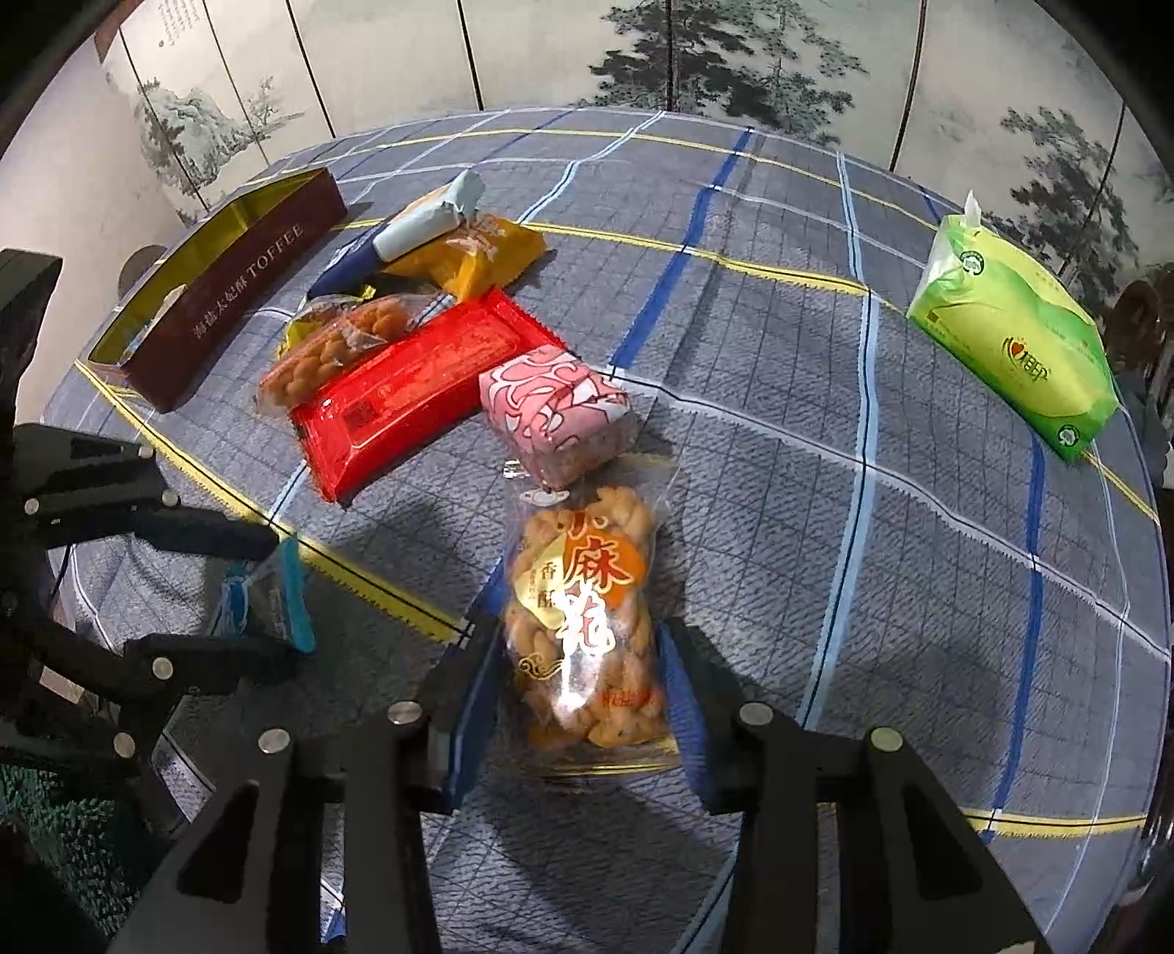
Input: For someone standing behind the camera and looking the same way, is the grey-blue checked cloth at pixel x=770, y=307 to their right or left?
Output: right
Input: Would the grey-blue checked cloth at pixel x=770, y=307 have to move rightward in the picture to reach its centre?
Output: no
